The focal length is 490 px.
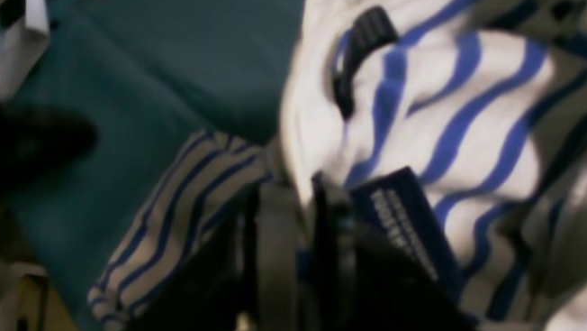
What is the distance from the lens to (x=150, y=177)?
33.3cm

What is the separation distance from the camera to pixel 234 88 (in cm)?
33.2

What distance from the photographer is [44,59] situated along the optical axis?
43.6cm

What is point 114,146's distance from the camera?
0.36 metres

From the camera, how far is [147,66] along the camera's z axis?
378 millimetres

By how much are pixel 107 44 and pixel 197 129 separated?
135mm

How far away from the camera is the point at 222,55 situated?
34.9 cm

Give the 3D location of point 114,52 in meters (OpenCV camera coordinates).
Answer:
(-0.139, -0.086, 0.399)

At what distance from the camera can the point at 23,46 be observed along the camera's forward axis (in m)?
0.46

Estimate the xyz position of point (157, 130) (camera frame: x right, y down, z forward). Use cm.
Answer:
(-9.4, -2.3, 34.7)

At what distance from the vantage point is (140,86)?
0.37 metres

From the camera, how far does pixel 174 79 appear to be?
359mm

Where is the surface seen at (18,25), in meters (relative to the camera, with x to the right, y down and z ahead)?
(-0.250, -0.125, 0.470)
